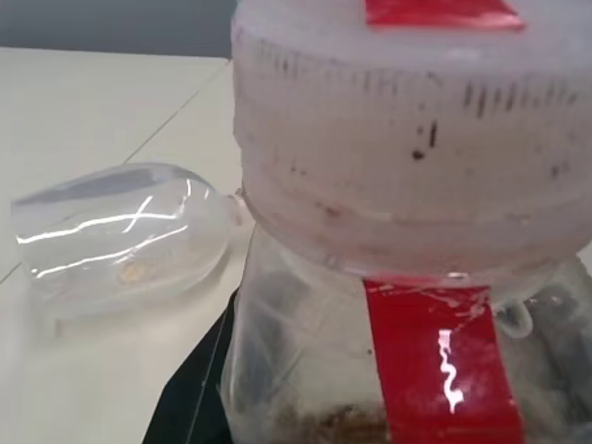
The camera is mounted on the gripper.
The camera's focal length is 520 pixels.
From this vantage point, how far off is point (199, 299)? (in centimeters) Roughly 27.2cm
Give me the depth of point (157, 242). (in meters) Roughly 0.245m
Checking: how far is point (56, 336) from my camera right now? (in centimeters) Roughly 25.9cm
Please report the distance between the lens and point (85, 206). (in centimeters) Roughly 23.9cm
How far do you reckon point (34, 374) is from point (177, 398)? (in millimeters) Roughly 207mm
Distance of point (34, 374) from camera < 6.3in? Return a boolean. False
